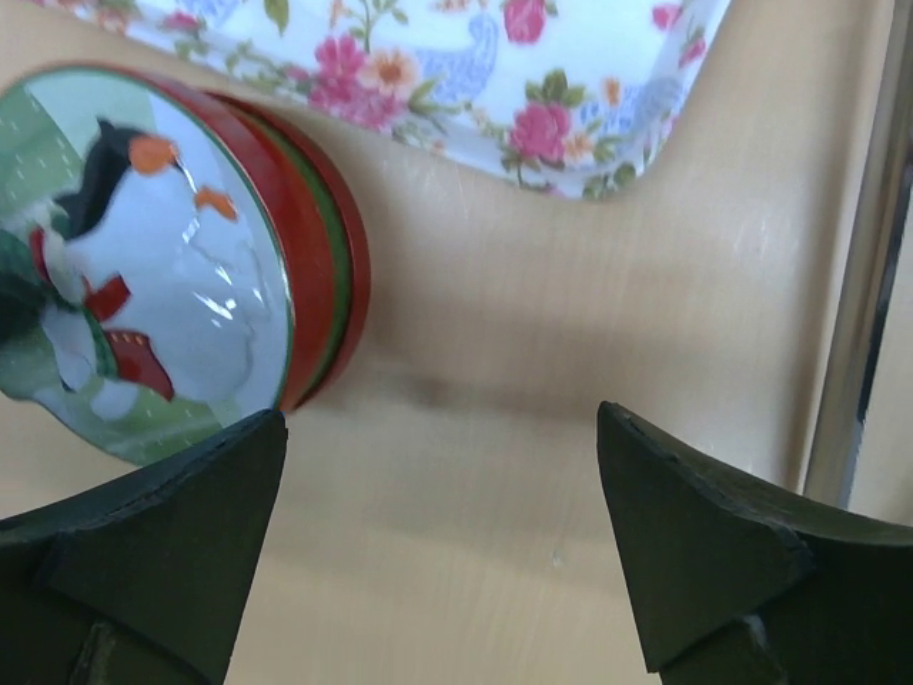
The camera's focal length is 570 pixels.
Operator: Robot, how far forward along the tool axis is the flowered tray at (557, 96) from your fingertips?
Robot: around 73 millimeters
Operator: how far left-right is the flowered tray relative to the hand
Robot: right: 33 millimeters
